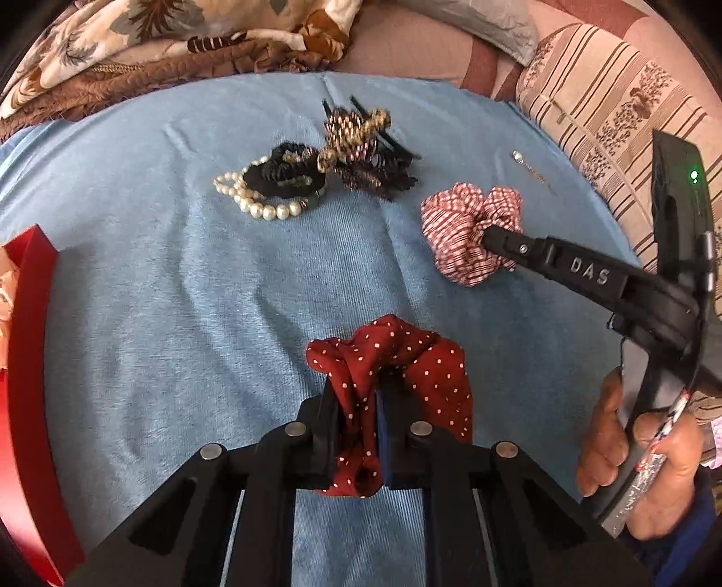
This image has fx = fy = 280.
true distance the point at 345,295 to the point at 562,262: 4 in.
the point at 229,168 distance to camera: 7 in.
dist the point at 364,481 to the point at 229,168: 9 in.
nearest pick (the point at 278,319, the point at 364,481): The point at 364,481.
the point at 534,226 vs the point at 345,295 nearer: The point at 345,295.
closer: the point at 374,75 or the point at 562,262: The point at 562,262.
Euclidean distance the point at 374,75 to the point at 534,226: 14 in.
